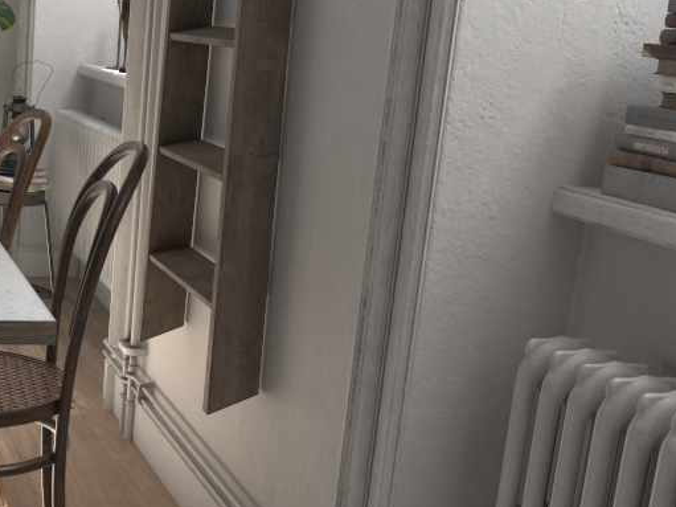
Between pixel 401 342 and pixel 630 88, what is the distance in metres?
0.52

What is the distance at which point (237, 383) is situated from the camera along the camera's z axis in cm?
235

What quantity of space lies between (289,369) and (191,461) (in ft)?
1.89

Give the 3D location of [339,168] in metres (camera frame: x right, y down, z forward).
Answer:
(0.00, -0.15, 2.06)

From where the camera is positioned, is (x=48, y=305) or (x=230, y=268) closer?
(x=230, y=268)

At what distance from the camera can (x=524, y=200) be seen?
1.82m

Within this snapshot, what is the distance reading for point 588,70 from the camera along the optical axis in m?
1.81

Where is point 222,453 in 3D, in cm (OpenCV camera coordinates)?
(-26, 45, 259)

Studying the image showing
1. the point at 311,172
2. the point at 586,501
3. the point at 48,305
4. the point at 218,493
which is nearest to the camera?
the point at 586,501

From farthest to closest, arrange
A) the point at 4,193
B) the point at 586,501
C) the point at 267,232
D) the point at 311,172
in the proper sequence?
the point at 4,193
the point at 267,232
the point at 311,172
the point at 586,501

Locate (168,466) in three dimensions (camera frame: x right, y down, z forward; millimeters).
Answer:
(-427, 537, 2912)

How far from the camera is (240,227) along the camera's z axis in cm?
229

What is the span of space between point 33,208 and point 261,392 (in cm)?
305

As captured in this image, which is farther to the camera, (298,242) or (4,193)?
(4,193)

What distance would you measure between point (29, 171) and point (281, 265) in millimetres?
644

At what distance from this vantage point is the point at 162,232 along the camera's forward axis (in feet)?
9.12

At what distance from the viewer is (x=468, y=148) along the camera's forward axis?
5.77 ft

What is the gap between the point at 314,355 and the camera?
2137 mm

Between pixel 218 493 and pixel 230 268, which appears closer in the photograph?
pixel 230 268

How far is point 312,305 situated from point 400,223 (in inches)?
15.1

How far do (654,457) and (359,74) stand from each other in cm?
84

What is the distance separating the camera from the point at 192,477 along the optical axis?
2729 mm

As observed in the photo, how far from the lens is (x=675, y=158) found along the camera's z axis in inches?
64.9
